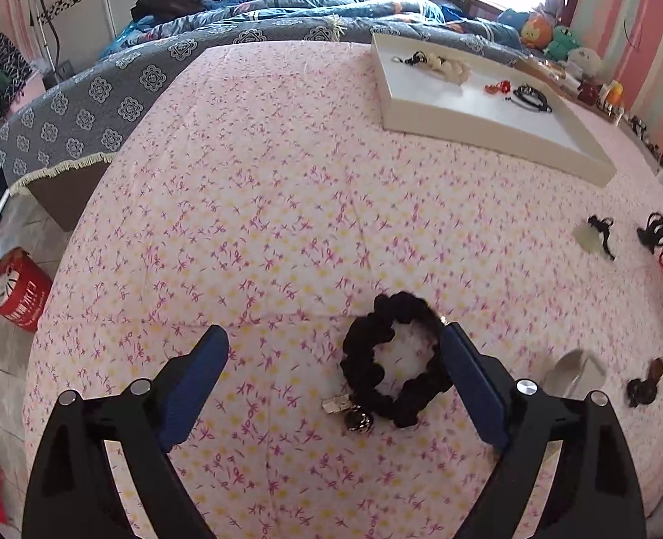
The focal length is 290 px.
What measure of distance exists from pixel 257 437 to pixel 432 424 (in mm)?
88

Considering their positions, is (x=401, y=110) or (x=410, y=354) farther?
(x=401, y=110)

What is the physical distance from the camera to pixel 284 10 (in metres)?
0.953

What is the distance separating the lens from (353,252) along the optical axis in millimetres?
177

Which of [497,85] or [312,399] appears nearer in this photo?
[312,399]

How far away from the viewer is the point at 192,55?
20.23 inches

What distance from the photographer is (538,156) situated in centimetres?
23.8

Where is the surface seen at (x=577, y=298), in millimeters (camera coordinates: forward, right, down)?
(169, 195, 27)

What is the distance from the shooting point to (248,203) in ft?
0.627

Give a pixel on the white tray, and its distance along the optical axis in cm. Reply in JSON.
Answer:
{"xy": [489, 136], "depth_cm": 23.0}

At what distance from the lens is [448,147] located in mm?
239

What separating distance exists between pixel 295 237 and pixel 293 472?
0.442 ft

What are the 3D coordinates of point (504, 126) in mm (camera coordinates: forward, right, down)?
(216, 165, -132)

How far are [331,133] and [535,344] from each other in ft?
0.754

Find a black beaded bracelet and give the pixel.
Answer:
(392, 358)

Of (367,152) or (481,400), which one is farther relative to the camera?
(367,152)

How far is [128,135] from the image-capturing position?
0.645 meters

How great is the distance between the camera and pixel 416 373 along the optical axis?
14.3cm

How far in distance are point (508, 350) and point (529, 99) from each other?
0.445 m
